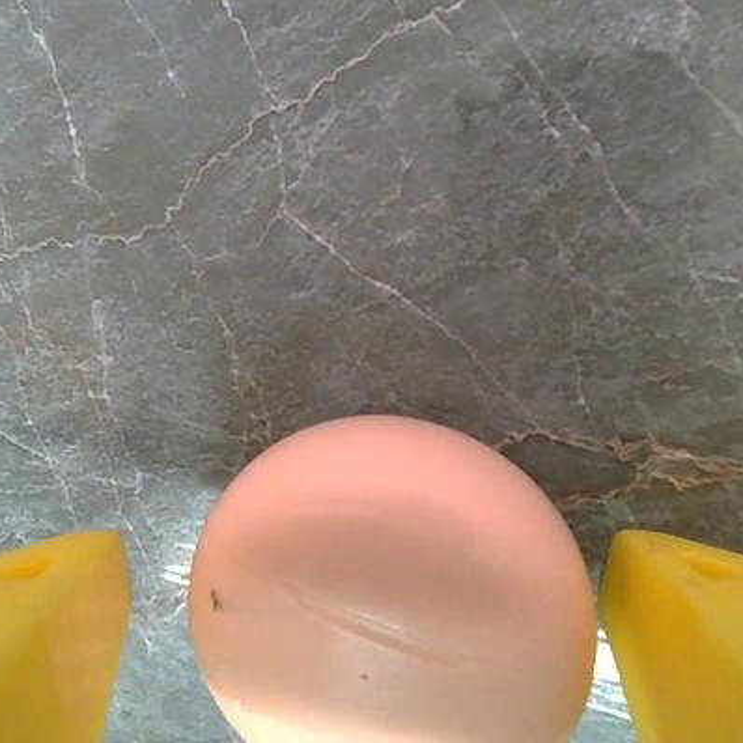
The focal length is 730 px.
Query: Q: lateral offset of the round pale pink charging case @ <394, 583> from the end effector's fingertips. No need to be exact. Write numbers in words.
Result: Right three millimetres
